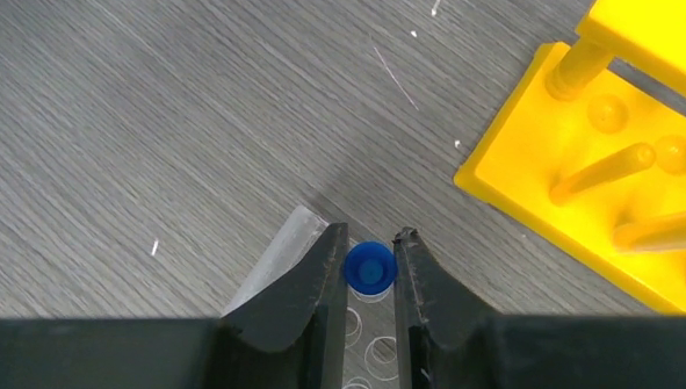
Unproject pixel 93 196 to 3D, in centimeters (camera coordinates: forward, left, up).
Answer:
(22.7, 10.9, -0.1)

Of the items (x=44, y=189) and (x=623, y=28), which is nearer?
(x=623, y=28)

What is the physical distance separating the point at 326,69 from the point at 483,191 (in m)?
0.090

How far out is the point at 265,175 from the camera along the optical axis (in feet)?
0.733

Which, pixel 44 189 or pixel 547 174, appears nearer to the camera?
pixel 547 174

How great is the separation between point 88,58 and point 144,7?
0.115 ft

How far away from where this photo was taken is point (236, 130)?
22.8 cm

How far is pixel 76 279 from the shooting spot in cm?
22.2

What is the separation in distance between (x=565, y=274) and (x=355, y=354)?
0.094 meters

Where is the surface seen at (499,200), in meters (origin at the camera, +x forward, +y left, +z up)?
(0.204, -0.065, -0.002)

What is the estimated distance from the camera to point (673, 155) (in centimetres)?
19.6

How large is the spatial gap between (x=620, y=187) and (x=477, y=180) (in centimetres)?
5.8

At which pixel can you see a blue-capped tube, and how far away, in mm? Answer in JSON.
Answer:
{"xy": [368, 266], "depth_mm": 122}

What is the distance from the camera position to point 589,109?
203 millimetres

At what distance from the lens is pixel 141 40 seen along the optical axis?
23.9cm

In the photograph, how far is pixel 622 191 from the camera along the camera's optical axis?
19.6cm

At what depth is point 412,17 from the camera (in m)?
0.231
